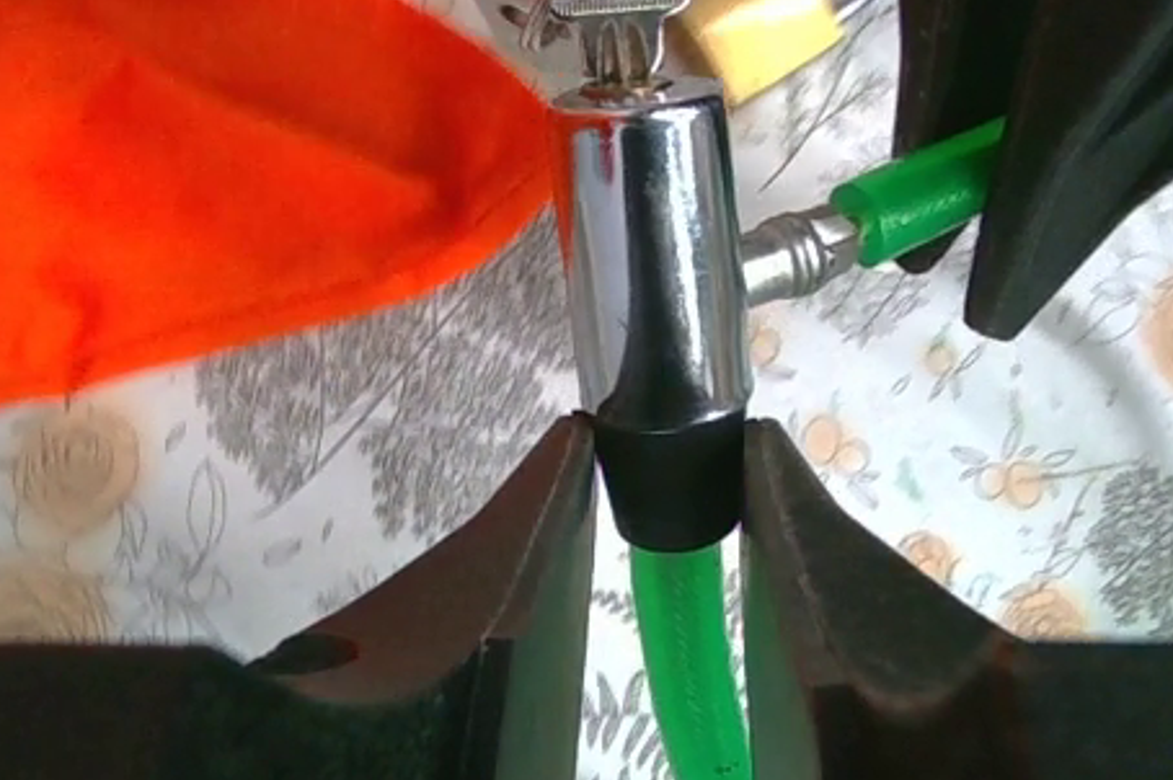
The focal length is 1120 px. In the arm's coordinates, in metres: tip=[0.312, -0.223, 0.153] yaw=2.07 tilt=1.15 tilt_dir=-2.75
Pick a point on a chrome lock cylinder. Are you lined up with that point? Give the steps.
Chrome lock cylinder: at (654, 244)
Where the gripper would land if lowered straight down: (671, 435)
Offset right in the picture ≈ -0.008 m
Offset up in the picture ≈ 0.018 m
Picture right, in the arm's axes = (cos(yaw), sin(yaw)) = (cos(2.07), sin(2.07)) = (-0.479, 0.878)
Picture up, in the arm's axes = (-sin(yaw), cos(yaw)) = (-0.878, -0.479)
Move = offset right * picture right + offset up * picture up = -0.008 * (-0.479, 0.878) + 0.018 * (-0.878, -0.479) = (-0.012, -0.016) m
Goal = tip + move = (0.312, -0.223) + (-0.012, -0.016) = (0.300, -0.239) m
Length of the move = sqrt((-0.012)^2 + (-0.016)^2) = 0.02000 m
Lined up (within 0.02 m)? 0.02000 >= 0.02, so no
